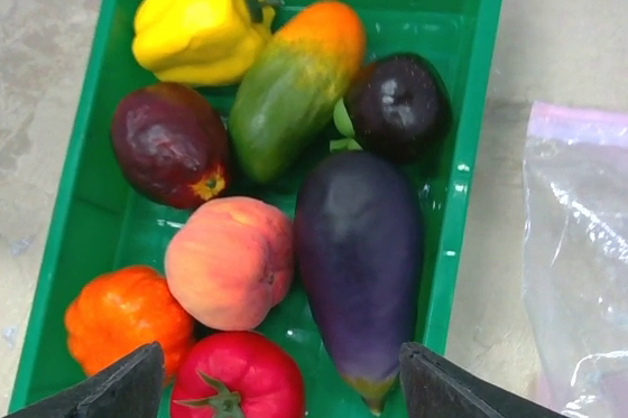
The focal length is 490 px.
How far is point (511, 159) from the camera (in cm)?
31.1
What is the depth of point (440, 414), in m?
0.113
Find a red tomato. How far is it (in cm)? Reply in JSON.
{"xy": [238, 400], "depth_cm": 26.3}
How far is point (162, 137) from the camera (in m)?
0.283
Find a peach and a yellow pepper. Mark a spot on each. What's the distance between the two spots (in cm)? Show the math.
Peach: pixel (228, 258), depth ≈ 26.0 cm
Yellow pepper: pixel (201, 38), depth ≈ 29.8 cm
Gap in the image plane ≈ 13.8 cm
Depth gap = 29.8 − 26.0 = 3.8 cm
Distance = √(gap in the image plane² + depth gap²) = √(13.8² + 3.8²) = 14.3 cm
